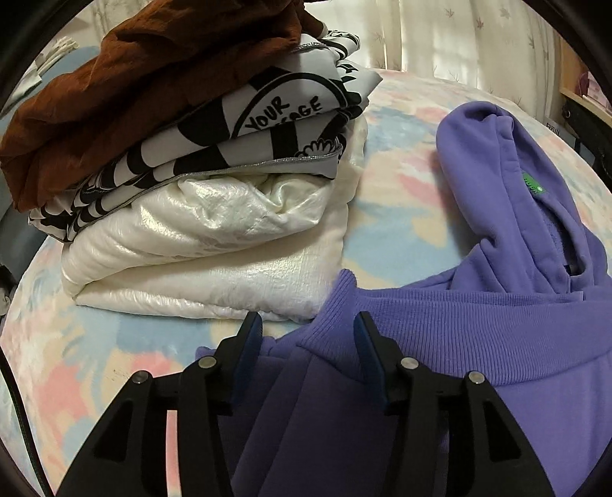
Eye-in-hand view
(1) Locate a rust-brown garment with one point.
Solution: (145, 96)
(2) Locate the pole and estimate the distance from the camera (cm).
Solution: not in view
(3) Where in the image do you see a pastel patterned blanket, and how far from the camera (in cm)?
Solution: (397, 183), 21.2 centimeters
